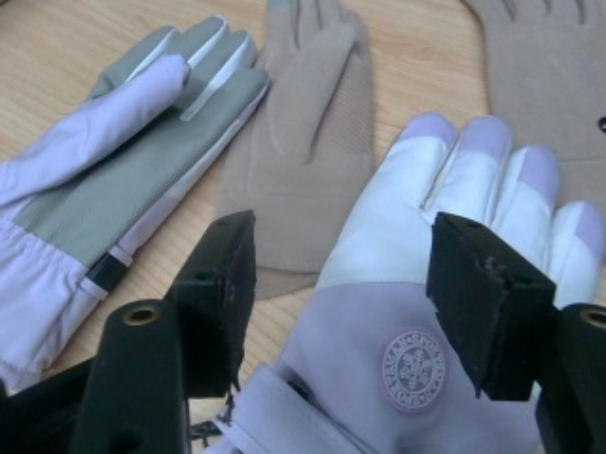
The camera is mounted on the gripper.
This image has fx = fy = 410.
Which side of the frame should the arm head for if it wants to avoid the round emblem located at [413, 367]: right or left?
left

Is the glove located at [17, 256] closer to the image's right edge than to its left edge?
no

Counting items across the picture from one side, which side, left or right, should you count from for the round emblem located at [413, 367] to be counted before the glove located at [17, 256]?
right

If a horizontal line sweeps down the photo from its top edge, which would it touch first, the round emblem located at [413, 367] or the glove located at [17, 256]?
the glove

